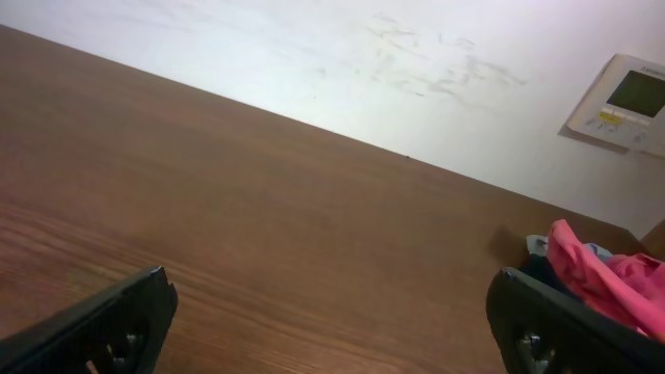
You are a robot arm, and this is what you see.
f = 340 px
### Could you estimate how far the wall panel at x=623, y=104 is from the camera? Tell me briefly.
Close to 534 millimetres.

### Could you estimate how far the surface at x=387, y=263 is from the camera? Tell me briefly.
Close to 371 millimetres.

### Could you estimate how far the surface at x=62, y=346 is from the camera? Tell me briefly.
Close to 59 millimetres.

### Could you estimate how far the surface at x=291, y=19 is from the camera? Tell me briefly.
Close to 540 millimetres.

